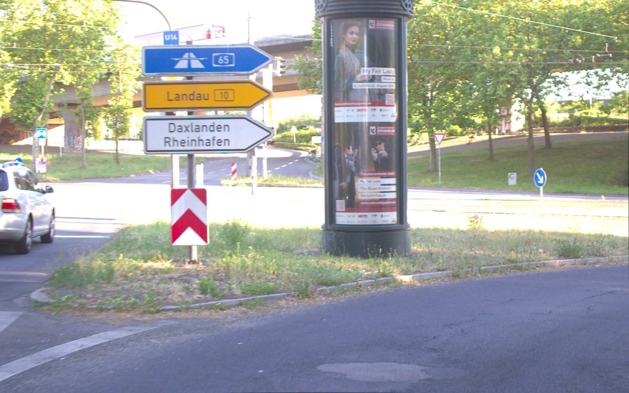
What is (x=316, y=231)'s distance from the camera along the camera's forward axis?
22835mm

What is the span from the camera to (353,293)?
1446 centimetres

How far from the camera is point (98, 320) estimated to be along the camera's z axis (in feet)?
36.6

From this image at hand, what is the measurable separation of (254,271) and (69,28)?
216ft

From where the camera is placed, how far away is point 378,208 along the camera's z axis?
18.6 meters

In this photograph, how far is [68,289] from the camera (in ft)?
42.0

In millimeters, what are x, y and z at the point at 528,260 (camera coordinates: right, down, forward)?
(3672, 1153, 19067)

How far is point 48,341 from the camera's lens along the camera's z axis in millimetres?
9948

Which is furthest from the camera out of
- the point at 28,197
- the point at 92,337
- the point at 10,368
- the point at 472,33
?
the point at 472,33

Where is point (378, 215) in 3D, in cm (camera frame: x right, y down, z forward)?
(110, 38, 1865)

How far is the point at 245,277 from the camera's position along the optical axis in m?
14.0

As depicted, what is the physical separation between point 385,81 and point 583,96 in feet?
158

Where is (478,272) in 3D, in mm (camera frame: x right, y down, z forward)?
(2571, 1226, 17385)

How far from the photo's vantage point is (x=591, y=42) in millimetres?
61550

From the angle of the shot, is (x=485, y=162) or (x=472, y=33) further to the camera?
(x=485, y=162)

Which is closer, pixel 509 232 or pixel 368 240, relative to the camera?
pixel 368 240

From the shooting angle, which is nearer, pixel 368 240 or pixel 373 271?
pixel 373 271

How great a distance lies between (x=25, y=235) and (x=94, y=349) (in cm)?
863

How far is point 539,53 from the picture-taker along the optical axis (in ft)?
207

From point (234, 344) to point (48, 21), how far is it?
222 feet

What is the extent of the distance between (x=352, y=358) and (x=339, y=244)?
9.16 meters

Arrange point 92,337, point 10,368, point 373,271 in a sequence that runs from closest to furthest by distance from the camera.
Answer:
point 10,368, point 92,337, point 373,271

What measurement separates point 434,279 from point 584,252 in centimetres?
503
